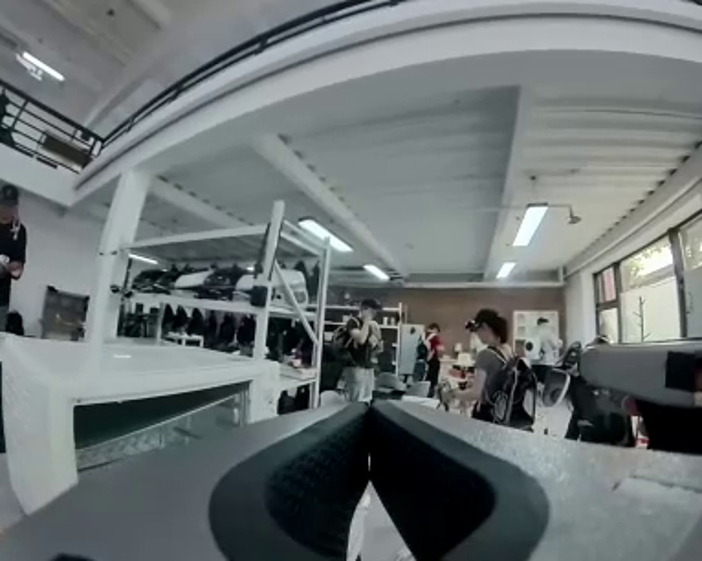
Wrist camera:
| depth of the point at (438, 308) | 4594 millimetres. |
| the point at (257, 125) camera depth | 1633 millimetres. |
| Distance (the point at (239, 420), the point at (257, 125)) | 1777 millimetres. |
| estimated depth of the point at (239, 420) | 466 millimetres. |
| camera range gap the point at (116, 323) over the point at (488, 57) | 1130 millimetres. |
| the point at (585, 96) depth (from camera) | 1190 millimetres. |
